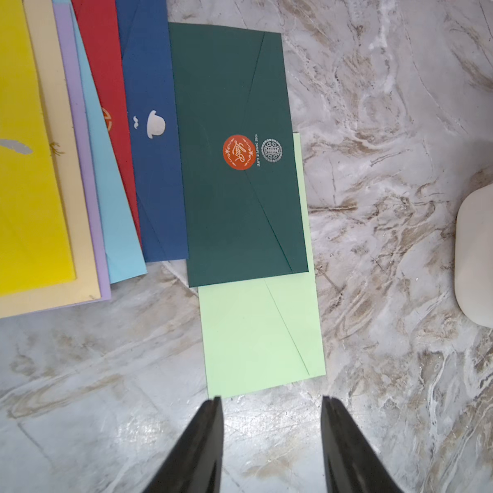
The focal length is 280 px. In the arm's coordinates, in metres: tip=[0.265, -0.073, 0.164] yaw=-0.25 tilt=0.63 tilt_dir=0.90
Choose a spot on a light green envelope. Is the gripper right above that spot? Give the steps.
Light green envelope: pixel (260, 315)
Spot straight below the gripper: (224, 333)
Offset right in the picture ≈ 0.032 m
Offset up in the picture ≈ 0.013 m
Picture right, in the arm's axes = (cos(yaw), sin(yaw)) = (cos(-0.25), sin(-0.25)) = (0.969, -0.247)
Picture up, in the arm's axes = (-sin(yaw), cos(yaw)) = (0.247, 0.969)
Move = offset right × picture right + offset up × picture up = 0.032 × (0.969, -0.247) + 0.013 × (0.247, 0.969) = (0.034, 0.005) m
Target = tip + move = (0.265, -0.073) + (0.034, 0.005) = (0.299, -0.068) m
Length of the move = √(0.034² + 0.005²) = 0.034 m
Lined up (within 0.02 m)? 0.034 ≥ 0.02, so no
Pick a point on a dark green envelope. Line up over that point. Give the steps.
Dark green envelope: pixel (230, 83)
Spot straight below the gripper: (224, 333)
Offset right in the picture ≈ 0.001 m
Offset up in the picture ≈ 0.214 m
Picture right, in the arm's axes = (cos(yaw), sin(yaw)) = (cos(-0.25), sin(-0.25)) = (0.969, -0.247)
Picture up, in the arm's axes = (-sin(yaw), cos(yaw)) = (0.247, 0.969)
Move = offset right × picture right + offset up × picture up = 0.001 × (0.969, -0.247) + 0.214 × (0.247, 0.969) = (0.054, 0.207) m
Target = tip + move = (0.265, -0.073) + (0.054, 0.207) = (0.319, 0.134) m
Length of the move = √(0.054² + 0.207²) = 0.214 m
Lined up before moving (within 0.02 m)? 0.214 ≥ 0.02, so no
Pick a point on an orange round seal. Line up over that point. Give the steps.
Orange round seal: pixel (238, 146)
Spot straight below the gripper: (224, 333)
Offset right in the picture ≈ 0.010 m
Offset up in the picture ≈ 0.158 m
Picture right, in the arm's axes = (cos(yaw), sin(yaw)) = (cos(-0.25), sin(-0.25)) = (0.969, -0.247)
Picture up, in the arm's axes = (-sin(yaw), cos(yaw)) = (0.247, 0.969)
Move = offset right × picture right + offset up × picture up = 0.010 × (0.969, -0.247) + 0.158 × (0.247, 0.969) = (0.049, 0.151) m
Target = tip + move = (0.265, -0.073) + (0.049, 0.151) = (0.314, 0.078) m
Length of the move = √(0.049² + 0.151²) = 0.159 m
Lined up before moving (within 0.02 m)? 0.159 ≥ 0.02, so no
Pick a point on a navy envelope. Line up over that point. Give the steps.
Navy envelope: pixel (143, 19)
Spot straight below the gripper: (224, 333)
Offset right in the picture ≈ -0.074 m
Offset up in the picture ≈ 0.254 m
Picture right, in the arm's axes = (cos(yaw), sin(yaw)) = (cos(-0.25), sin(-0.25)) = (0.969, -0.247)
Picture up, in the arm's axes = (-sin(yaw), cos(yaw)) = (0.247, 0.969)
Move = offset right × picture right + offset up × picture up = -0.074 × (0.969, -0.247) + 0.254 × (0.247, 0.969) = (-0.009, 0.264) m
Target = tip + move = (0.265, -0.073) + (-0.009, 0.264) = (0.256, 0.191) m
Length of the move = √((-0.009)² + 0.264²) = 0.264 m
Lined up before moving (within 0.02 m)? 0.264 ≥ 0.02, so no
